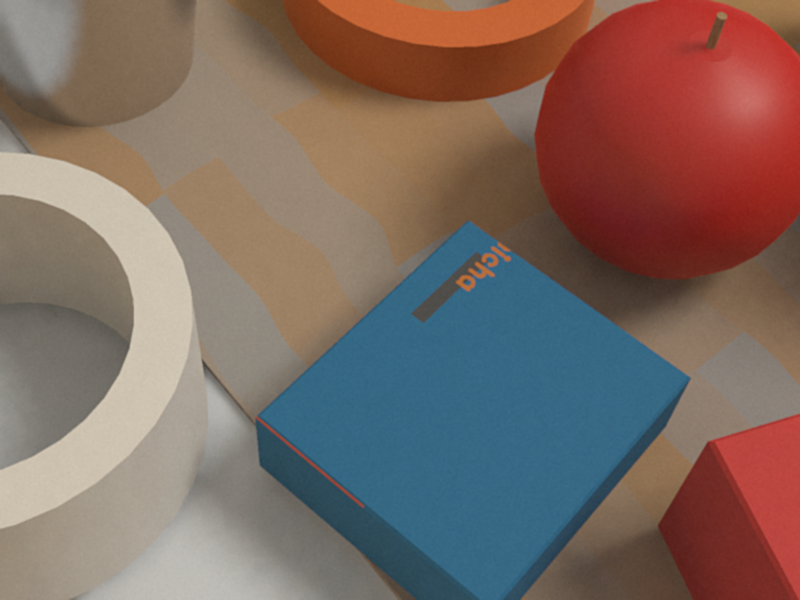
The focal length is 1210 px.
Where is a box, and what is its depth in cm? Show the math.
Pixel: (468, 423)
Edge pixels: (355, 547), (569, 292)
Size in pixels = sqrt((569 - 355)^2 + (547 - 292)^2) = 333 px
Physical size ≈ 8.4 cm
Distance from the camera = focal length * physical size / size in pixels = 1210 * 8.4 / 333 = 30.5 cm
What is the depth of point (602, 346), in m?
0.302
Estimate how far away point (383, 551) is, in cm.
28.5
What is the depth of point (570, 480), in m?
0.281
